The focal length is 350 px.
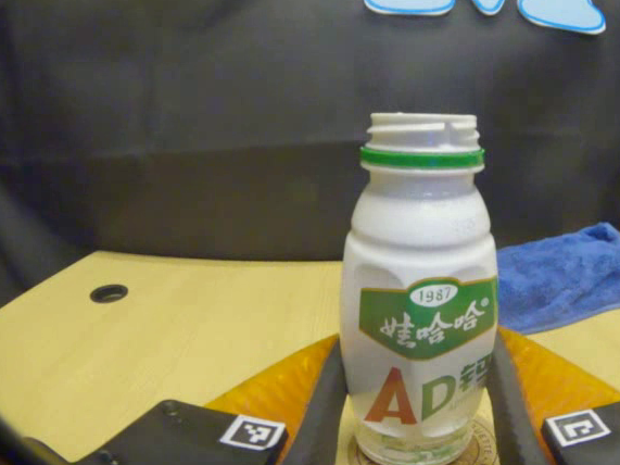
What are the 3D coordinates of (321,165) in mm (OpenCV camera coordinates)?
(14, -95, 439)

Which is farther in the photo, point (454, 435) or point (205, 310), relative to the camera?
point (205, 310)

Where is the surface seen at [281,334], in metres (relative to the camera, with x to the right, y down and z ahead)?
(-0.034, 0.116, 0.345)

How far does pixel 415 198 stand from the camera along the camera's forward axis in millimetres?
90

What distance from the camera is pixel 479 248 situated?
91 millimetres

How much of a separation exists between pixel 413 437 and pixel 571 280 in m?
0.300

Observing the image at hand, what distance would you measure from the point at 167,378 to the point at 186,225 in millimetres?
285

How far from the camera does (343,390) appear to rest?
123mm

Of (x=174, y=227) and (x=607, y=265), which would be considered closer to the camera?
(x=607, y=265)

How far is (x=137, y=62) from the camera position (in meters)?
0.403

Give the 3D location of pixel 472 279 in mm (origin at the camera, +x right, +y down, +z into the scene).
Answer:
(44, 16, 90)

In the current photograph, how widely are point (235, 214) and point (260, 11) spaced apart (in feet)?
1.009

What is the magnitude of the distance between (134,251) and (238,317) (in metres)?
0.282

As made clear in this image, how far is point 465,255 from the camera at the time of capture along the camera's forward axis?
0.089 m

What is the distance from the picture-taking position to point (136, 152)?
17.99 inches

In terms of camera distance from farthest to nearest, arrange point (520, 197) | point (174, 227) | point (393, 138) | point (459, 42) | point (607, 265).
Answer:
point (174, 227), point (520, 197), point (459, 42), point (607, 265), point (393, 138)

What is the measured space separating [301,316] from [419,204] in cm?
31.2

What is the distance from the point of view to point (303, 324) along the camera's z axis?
362mm

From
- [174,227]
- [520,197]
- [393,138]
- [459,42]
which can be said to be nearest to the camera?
[393,138]

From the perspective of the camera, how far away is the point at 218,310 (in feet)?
1.303

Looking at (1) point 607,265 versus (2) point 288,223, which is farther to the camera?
(2) point 288,223

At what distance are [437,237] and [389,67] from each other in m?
0.371

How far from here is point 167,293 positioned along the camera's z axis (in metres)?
0.438
